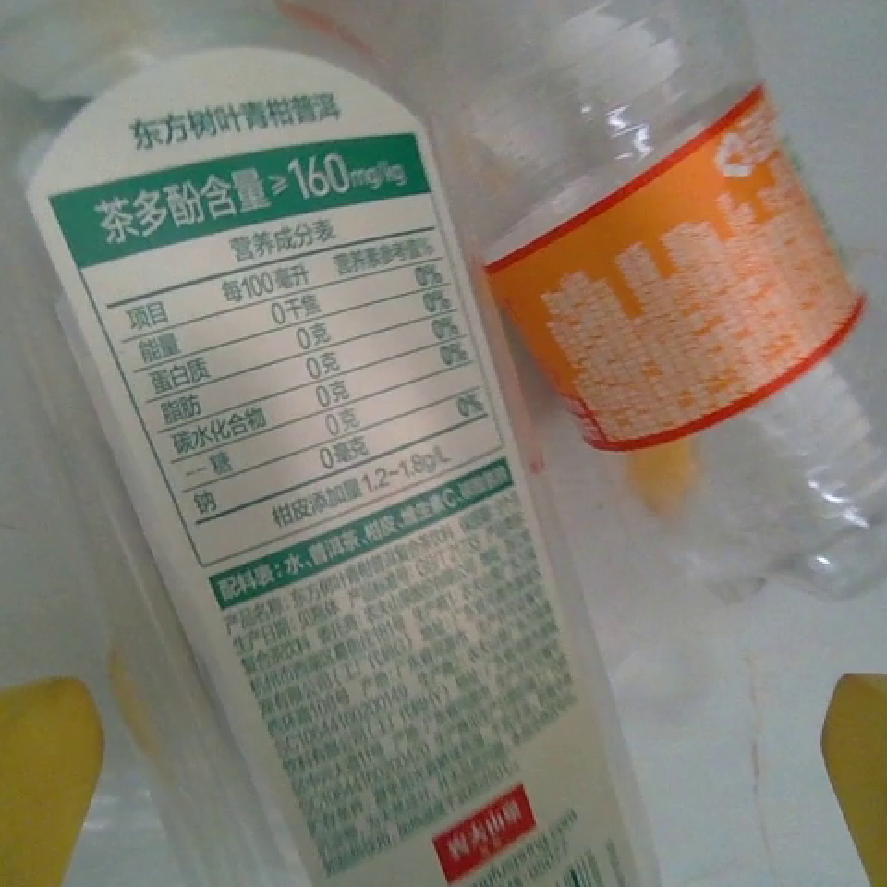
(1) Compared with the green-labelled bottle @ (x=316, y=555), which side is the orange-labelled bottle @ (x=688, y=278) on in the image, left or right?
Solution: right
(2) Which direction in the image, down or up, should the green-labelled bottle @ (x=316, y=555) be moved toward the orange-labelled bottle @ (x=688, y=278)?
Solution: up
